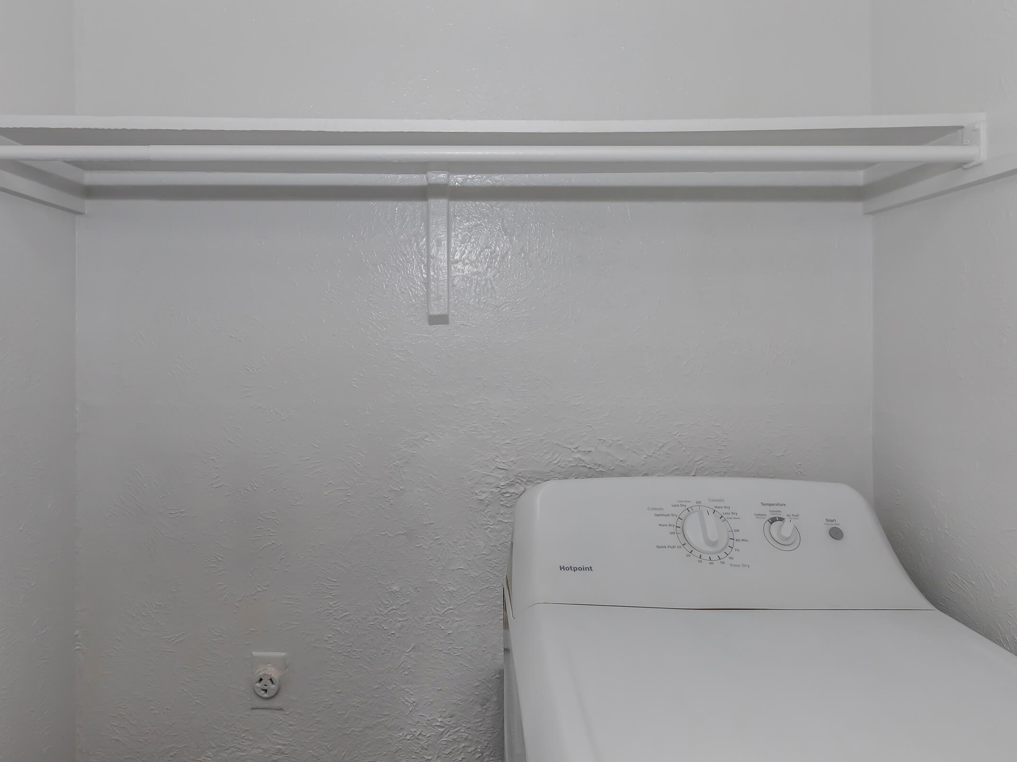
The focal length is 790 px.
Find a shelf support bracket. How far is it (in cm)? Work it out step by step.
Pixel: (437, 248)
Edge pixels: (437, 172), (437, 325)
Size in the image = 325 - 172 = 153 px
Actual size ~ 28.8 cm
Depth = focal length * actual size / size in the image = 790 * 28.8 / 153 = 148.7 cm
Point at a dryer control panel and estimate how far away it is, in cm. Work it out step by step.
Pixel: (703, 545)
Edge pixels: (515, 539), (896, 559)
Size in the image = sqrt((896 - 515)**2 + (559 - 539)**2) = 382 px
Actual size ~ 61.8 cm
Depth = focal length * actual size / size in the image = 790 * 61.8 / 382 = 127.8 cm
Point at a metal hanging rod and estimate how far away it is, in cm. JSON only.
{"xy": [476, 152], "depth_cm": 122.6}
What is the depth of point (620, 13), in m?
1.504
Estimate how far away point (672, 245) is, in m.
1.513
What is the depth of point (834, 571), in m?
1.258
